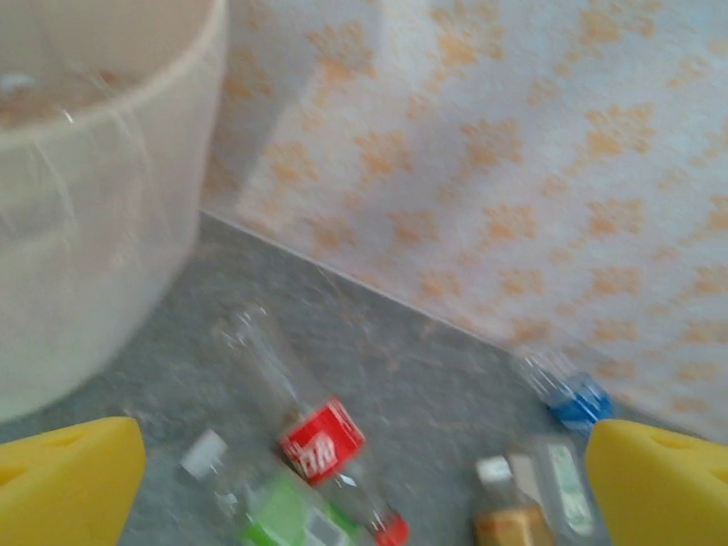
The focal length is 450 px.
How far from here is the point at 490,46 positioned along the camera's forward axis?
319 mm

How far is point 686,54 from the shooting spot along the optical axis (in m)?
0.299

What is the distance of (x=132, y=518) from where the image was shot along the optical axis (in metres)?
0.325

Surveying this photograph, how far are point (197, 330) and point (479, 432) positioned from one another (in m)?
0.322

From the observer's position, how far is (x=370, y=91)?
36.4 cm

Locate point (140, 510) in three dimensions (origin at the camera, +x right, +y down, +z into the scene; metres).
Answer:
(-0.162, 0.176, 0.330)

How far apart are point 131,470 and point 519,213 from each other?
40.7 cm

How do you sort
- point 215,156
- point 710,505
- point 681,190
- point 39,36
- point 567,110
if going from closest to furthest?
point 710,505 → point 39,36 → point 567,110 → point 681,190 → point 215,156

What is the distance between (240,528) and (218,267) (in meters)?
0.243

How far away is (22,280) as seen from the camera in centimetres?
13.4

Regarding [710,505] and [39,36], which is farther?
[39,36]

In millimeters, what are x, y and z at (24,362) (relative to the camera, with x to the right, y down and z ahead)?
(-173, 46, 229)

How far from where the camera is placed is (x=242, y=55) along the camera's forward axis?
360 mm

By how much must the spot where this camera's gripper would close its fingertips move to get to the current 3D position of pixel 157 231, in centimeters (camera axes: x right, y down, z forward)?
(-7.5, -5.0, 6.9)

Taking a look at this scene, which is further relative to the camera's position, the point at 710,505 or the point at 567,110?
the point at 567,110

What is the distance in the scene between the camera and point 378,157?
1.351ft

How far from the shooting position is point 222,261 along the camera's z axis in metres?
0.464

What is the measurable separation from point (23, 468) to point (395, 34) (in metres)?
0.339

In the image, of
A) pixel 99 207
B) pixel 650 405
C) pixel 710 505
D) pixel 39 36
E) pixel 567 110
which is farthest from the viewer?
pixel 650 405

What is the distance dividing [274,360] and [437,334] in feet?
0.694

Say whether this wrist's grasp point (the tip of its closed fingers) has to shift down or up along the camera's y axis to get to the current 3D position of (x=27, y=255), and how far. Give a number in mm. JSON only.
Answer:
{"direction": "up", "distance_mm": 40}

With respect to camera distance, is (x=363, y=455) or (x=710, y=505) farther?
(x=363, y=455)

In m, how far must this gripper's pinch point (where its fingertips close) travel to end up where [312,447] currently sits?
0.282

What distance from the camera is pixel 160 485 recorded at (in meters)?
0.344

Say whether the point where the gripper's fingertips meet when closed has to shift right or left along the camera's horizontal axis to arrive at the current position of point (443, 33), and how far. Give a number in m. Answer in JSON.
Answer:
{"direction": "right", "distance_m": 0.060}

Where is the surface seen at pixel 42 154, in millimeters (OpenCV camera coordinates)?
(-85, -32, 119)

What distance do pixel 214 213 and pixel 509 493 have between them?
0.411m
